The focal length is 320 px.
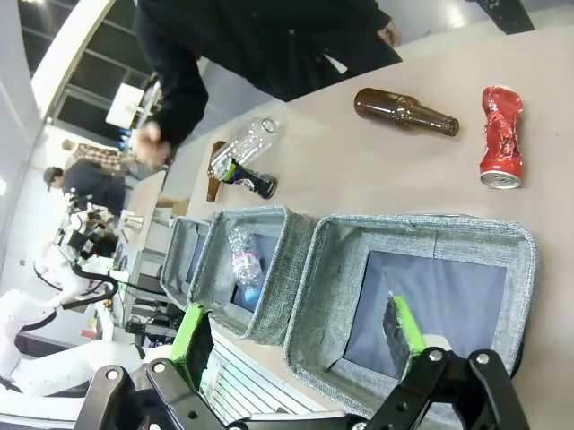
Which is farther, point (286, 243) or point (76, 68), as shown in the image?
point (76, 68)

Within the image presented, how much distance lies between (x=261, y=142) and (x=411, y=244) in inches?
21.41

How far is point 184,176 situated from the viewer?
13.632ft

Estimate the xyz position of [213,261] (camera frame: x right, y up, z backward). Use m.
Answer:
(-0.167, -0.090, -0.713)

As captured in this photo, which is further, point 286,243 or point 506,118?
point 286,243

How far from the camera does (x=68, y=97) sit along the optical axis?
4.639m

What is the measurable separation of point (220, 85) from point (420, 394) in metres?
4.785

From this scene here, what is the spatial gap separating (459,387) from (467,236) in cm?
29.1

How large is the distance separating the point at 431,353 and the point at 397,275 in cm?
32.8

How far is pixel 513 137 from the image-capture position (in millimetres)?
297

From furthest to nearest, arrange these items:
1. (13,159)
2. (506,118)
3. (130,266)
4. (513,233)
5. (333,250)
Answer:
(13,159), (130,266), (333,250), (506,118), (513,233)

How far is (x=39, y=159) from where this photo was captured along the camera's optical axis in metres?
4.456

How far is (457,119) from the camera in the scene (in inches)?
15.84

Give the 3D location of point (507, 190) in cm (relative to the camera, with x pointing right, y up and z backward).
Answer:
(26.2, 3.7, -32.5)

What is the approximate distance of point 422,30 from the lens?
4.858 ft

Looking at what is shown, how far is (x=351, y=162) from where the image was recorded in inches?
21.74

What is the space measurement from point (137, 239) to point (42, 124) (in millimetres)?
4376

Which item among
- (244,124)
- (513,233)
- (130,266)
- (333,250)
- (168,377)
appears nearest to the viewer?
(168,377)

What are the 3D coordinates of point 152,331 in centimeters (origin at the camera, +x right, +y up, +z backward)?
(-103.8, -85.5, -226.2)

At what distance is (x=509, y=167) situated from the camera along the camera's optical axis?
11.43 inches

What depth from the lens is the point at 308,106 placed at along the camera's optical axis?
2.345 ft

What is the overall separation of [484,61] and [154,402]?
21.10 inches

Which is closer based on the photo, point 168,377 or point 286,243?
point 168,377
